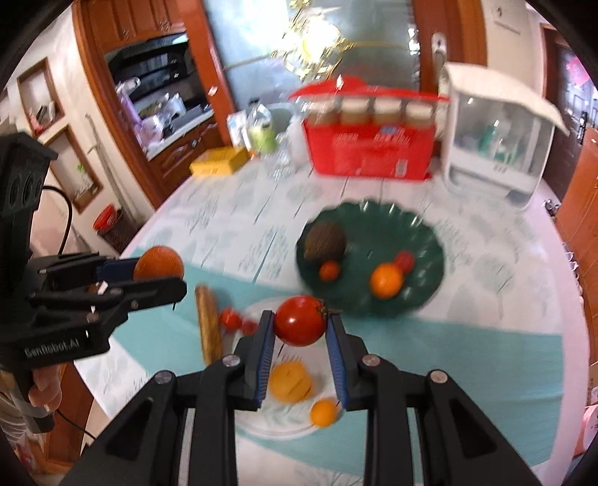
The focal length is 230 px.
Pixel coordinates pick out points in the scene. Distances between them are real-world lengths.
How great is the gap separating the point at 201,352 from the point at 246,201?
358 mm

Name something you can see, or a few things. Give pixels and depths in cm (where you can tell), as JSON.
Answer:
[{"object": "orange fruit", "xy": [386, 279], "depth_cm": 29.1}, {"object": "red box", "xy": [368, 155], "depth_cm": 44.8}, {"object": "green plate", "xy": [430, 243], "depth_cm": 33.3}, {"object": "big yellow fruit", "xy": [290, 382], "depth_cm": 21.9}, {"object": "table", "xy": [505, 359]}, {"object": "avocado", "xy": [324, 239], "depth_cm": 33.3}]

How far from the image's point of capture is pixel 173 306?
14.49 inches

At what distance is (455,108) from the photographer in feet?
0.959

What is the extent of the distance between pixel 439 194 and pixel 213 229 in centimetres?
51.9

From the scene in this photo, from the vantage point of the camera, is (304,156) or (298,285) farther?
(304,156)

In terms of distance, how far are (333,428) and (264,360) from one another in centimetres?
21.7

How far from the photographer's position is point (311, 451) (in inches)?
7.89

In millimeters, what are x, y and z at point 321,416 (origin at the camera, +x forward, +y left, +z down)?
(207, -24, 176)

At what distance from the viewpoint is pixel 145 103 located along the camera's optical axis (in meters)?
1.280

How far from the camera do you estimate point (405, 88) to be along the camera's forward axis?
448 millimetres

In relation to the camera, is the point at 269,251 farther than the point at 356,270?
Yes

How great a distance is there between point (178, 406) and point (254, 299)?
29.4 centimetres

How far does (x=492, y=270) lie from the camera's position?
294mm

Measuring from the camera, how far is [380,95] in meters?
0.350

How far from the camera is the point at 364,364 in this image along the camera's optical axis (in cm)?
7.6

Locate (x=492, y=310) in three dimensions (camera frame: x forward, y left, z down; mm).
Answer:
(255, -301, 82)

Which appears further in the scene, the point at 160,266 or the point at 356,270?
the point at 356,270
